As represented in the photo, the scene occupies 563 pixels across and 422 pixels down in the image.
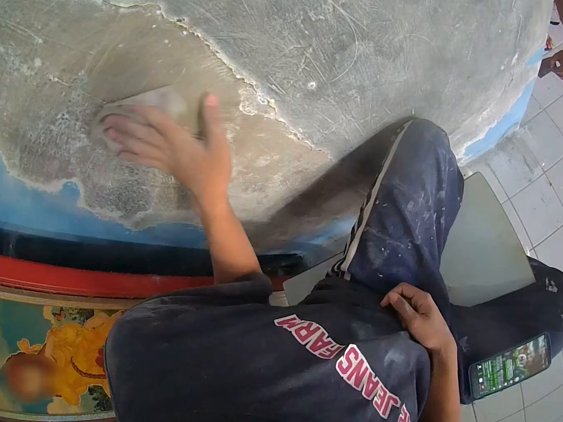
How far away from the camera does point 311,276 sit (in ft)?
2.146

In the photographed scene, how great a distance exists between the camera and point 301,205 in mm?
635

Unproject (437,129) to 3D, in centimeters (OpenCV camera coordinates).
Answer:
(27.6, -14.9, 37.4)

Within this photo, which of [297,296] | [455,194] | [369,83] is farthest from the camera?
[297,296]

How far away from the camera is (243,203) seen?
518mm

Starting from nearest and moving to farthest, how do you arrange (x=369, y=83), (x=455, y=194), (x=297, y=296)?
(x=369, y=83), (x=455, y=194), (x=297, y=296)

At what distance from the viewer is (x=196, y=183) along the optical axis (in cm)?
29.6

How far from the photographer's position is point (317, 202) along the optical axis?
0.662m

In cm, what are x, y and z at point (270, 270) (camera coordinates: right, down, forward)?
(-3.8, 20.2, 85.2)

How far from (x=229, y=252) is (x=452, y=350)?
364 mm

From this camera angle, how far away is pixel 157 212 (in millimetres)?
437

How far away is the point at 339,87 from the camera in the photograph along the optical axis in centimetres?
31.6

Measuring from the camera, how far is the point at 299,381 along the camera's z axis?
0.588ft

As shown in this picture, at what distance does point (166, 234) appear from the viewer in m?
0.509

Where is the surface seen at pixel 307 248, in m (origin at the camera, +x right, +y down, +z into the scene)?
(0.107, 0.157, 1.041)

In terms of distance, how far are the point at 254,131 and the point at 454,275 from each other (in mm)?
475

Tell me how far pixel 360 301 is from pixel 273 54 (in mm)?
374

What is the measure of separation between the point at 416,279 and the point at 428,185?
0.535ft

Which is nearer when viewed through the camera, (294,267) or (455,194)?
(455,194)

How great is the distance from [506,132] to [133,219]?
1.156 meters

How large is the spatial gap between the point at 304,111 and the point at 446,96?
0.994 ft
